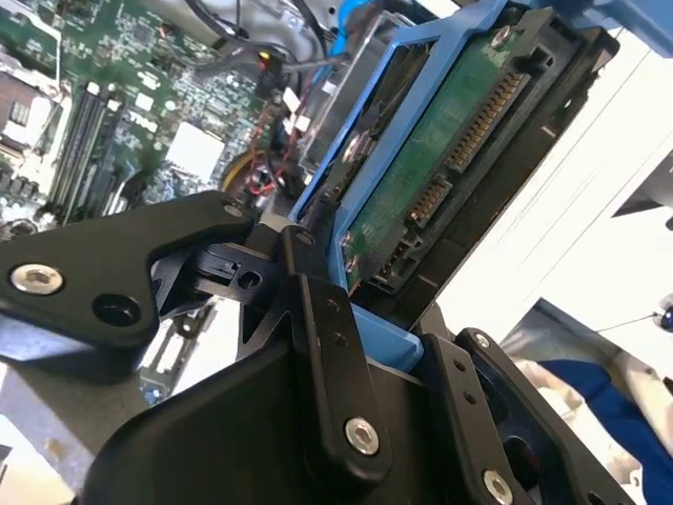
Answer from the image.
Report the depth value at the surface at <263, 309>. A rough figure will do. -> It's roughly 11 centimeters from the lens.
Report the depth value at the surface at <327, 233>. A rough figure will do. -> Looks like 14 centimeters.
What's the range from the camera to the surface at <502, 314>? A rough figure will do. -> The surface at <502, 314> sits about 59 centimeters away.
Would you say the surface at <483, 73> or the surface at <412, 479> is farther from the camera? -> That's the surface at <483, 73>.
Any idea how far the surface at <502, 314> is from the surface at <221, 336>? A rough figure will do. -> My estimate is 41 centimeters.
Judging by depth only, is the surface at <638, 24> nearer to the viewer than the surface at <221, 336>? (Y/N) -> Y.
Can you estimate how far the surface at <638, 24> is from the surface at <263, 309>? A rough figure will do. -> approx 11 centimeters
